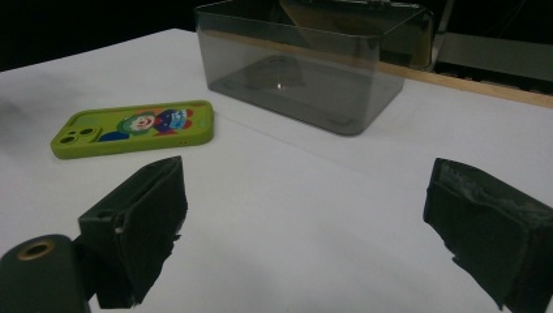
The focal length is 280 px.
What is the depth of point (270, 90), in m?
0.32
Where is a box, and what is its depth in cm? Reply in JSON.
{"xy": [300, 55], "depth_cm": 27.0}
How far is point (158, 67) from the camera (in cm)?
46.0
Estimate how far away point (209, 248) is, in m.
0.19
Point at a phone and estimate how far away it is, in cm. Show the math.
Position in the image: (102, 132)
Edge pixels: (55, 137), (213, 119)
Size in the image = sqrt((213 - 55)^2 + (137 - 119)^2) = 159 px
Real size: about 15.3 cm
Distance = focal length * real size / size in the image = 280 * 15.3 / 159 = 26.9 cm
